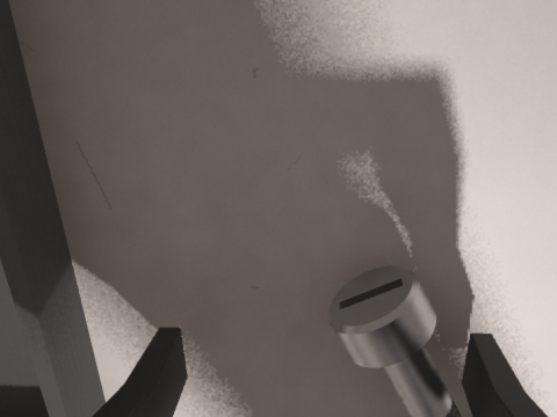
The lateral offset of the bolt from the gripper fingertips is 1.9 centimeters right.
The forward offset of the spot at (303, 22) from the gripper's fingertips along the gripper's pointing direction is 1.4 centimeters.
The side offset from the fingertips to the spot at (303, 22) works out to 0.6 centimeters left.
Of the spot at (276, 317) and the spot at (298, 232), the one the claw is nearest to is the spot at (276, 317).
